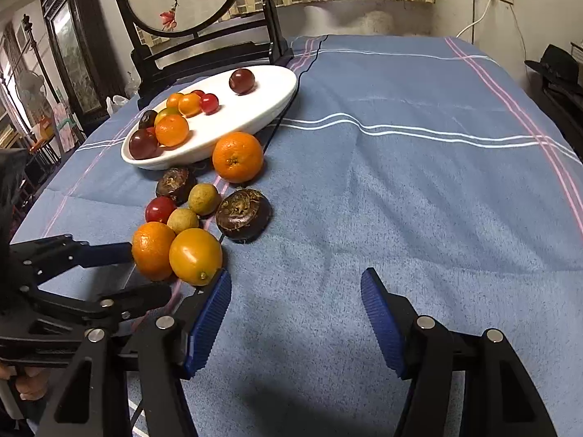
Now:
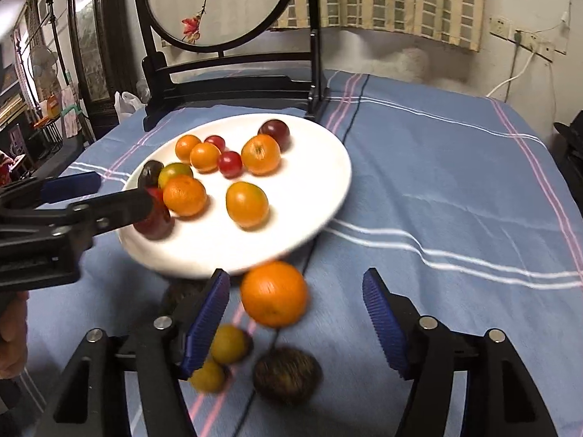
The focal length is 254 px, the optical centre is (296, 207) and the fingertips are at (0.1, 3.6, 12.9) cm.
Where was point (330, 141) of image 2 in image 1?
[283, 72]
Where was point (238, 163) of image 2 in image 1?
[215, 100]
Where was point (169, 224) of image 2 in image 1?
[158, 150]
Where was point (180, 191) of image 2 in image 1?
[168, 127]
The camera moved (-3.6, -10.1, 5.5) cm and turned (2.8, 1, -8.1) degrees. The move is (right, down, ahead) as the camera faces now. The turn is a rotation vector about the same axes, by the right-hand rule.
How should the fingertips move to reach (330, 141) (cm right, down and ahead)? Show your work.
In image 1: (283, 72)
Lens distortion: too large to triangulate
Estimated depth ≈ 27.4 cm
Right of the camera ≈ 3.8 cm
Down from the camera ≈ -7.4 cm
Offset = (right, down, depth) − fingertips = (3.8, -7.4, 27.4) − (0.1, 3.6, 12.9) = (3.7, -11.0, 14.5) cm
If I closed now, would that point be between the fingertips? no
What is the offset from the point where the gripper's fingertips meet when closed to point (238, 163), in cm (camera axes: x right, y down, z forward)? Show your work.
In image 1: (215, 100)
Lens distortion: too large to triangulate
Estimated depth ≈ 27.3 cm
Right of the camera ≈ -6.4 cm
Down from the camera ≈ -4.9 cm
Offset = (right, down, depth) − fingertips = (-6.4, -4.9, 27.3) − (0.1, 3.6, 12.9) = (-6.5, -8.5, 14.4) cm
If I closed now, would that point be between the fingertips? no
